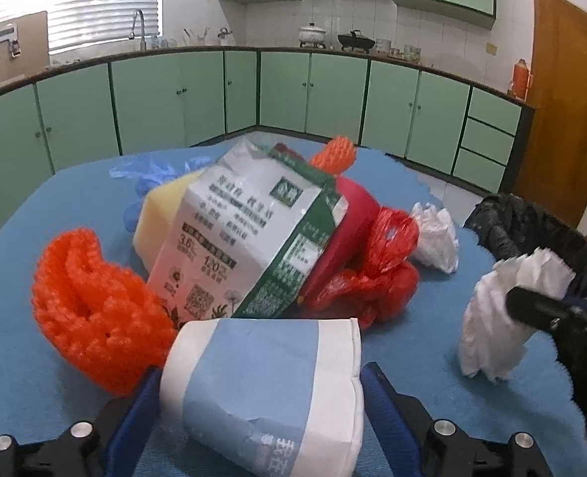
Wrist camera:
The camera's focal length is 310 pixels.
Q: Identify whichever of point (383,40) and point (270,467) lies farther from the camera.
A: Point (383,40).
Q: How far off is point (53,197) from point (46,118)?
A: About 1.20 m.
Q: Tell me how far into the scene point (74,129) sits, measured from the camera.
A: About 1.17 m.
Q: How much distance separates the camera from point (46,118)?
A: About 1.01 m.
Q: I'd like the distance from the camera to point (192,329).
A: About 0.12 m.
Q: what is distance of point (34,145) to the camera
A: About 1.00 m.
